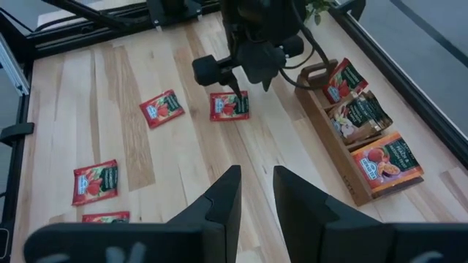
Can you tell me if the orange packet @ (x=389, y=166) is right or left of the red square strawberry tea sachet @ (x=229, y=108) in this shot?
right
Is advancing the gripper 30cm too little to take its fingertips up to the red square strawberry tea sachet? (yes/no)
yes
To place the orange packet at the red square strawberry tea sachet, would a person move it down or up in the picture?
up
